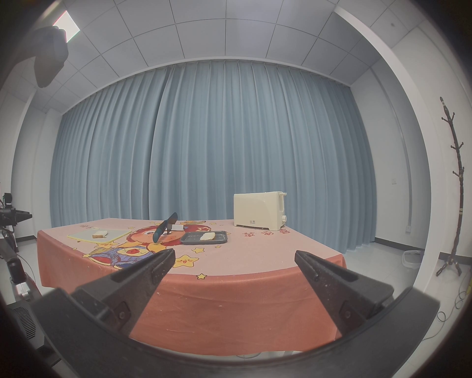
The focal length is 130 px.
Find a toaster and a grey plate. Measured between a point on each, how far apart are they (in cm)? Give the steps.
Toaster: pixel (261, 210), depth: about 53.1 cm
Grey plate: pixel (190, 238), depth: about 40.8 cm
Offset in the image plane: about 27.2 cm
Depth offset = 53.1 - 40.8 = 12.3 cm
Distance = sqrt(offset in the image plane^2 + depth offset^2) = sqrt(27.2^2 + 12.3^2) = 29.9 cm
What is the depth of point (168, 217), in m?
1.215
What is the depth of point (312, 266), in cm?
7.5
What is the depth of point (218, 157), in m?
1.300
